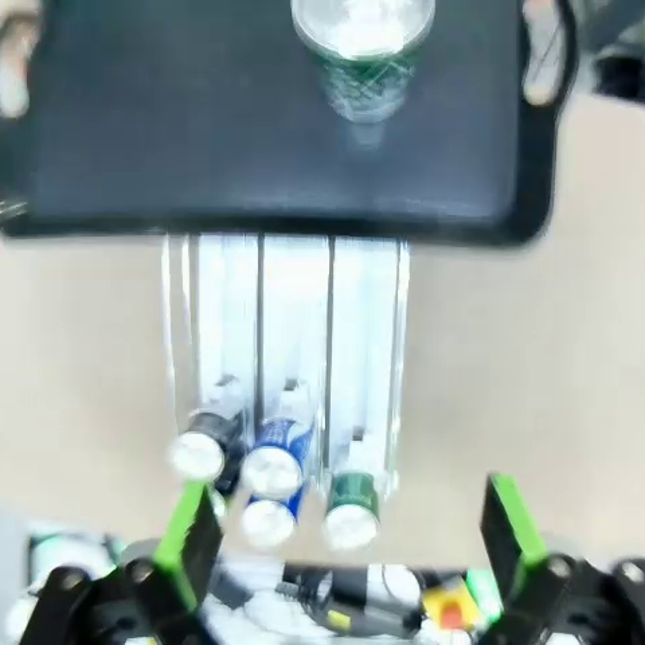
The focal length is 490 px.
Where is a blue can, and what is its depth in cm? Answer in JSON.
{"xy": [274, 464], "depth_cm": 40.7}
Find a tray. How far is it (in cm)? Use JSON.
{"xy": [179, 114], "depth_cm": 30.0}
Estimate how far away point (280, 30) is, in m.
0.285
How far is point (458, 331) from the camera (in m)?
0.524
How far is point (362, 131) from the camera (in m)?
0.301
